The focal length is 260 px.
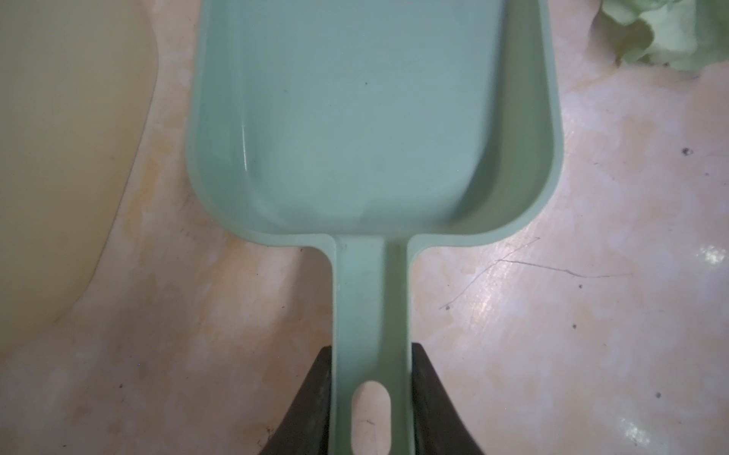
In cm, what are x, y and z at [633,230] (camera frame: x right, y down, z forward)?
(12.3, 0.6, 11.8)

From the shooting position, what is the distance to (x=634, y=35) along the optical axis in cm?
11.2

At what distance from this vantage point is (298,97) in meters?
0.121

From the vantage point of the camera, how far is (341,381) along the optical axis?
77mm

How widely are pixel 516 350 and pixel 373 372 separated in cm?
8.0

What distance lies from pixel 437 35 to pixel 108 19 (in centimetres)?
13.5

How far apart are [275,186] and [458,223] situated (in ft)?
0.285

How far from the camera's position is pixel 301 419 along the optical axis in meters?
0.062

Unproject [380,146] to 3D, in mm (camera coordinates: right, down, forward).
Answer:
(6, -31, 120)

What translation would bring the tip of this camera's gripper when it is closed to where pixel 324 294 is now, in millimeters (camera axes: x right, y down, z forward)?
(-20, -17, 27)

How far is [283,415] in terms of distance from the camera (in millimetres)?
121

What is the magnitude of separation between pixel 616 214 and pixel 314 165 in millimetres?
143

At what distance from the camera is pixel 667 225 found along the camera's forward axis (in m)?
0.118

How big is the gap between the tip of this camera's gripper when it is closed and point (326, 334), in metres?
0.033

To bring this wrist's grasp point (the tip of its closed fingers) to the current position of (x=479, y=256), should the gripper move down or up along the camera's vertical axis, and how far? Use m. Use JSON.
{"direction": "up", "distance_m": 0.034}

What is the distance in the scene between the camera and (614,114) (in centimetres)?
11.9

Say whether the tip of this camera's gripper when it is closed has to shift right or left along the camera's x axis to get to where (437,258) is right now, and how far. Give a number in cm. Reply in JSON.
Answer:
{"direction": "right", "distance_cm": 3.4}

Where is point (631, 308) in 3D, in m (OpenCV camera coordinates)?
(0.122, 0.040, 0.118)

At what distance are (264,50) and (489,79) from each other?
0.107 meters

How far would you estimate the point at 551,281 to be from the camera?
0.119 m

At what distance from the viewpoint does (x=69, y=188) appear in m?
0.098

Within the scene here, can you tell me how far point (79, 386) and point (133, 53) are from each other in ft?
0.487
